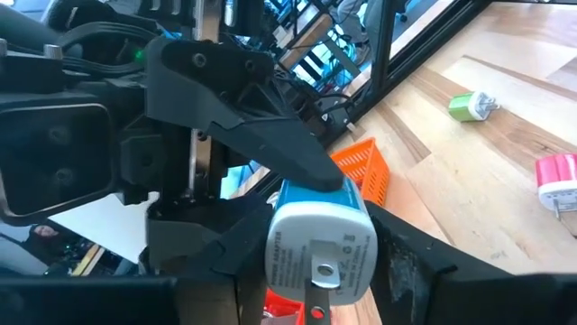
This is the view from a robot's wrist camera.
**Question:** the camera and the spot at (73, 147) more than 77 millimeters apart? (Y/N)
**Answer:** Y

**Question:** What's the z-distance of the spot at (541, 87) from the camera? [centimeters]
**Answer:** roughly 31.4 centimeters

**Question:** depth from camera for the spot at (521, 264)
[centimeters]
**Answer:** roughly 22.8 centimeters

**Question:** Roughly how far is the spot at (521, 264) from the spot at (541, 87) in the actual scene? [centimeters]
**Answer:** roughly 20.5 centimeters

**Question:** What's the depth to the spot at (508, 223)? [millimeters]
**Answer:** roughly 254 millimeters

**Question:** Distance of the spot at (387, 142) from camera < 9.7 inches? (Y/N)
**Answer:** N

